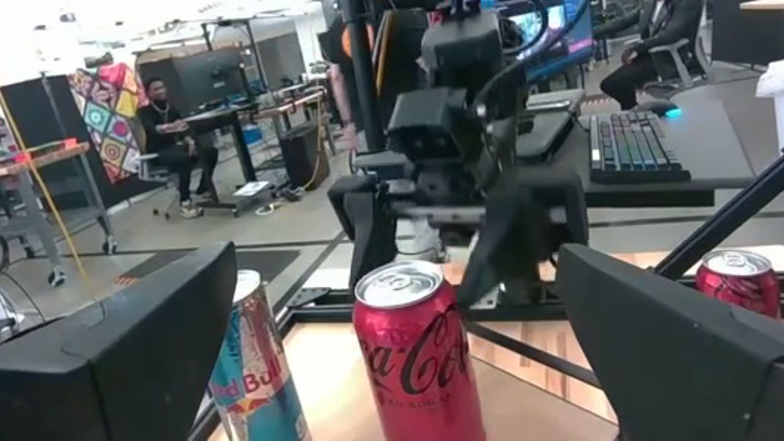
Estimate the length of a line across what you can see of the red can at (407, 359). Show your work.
Actual size ~ 6.0 cm
Edges: (367, 370), (467, 344)
Size in the image = sqrt((467 - 367)**2 + (370 - 344)**2) = 103 px
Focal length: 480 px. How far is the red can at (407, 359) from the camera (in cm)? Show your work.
Distance = focal length * actual size / size in the image = 480 * 6.0 / 103 = 28.0 cm
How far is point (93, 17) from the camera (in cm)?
489.0
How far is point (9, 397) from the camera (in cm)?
4.5
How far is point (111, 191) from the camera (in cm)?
509.7
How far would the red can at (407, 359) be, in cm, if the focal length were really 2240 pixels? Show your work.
Distance = focal length * actual size / size in the image = 2240 * 6.0 / 103 = 130.5 cm
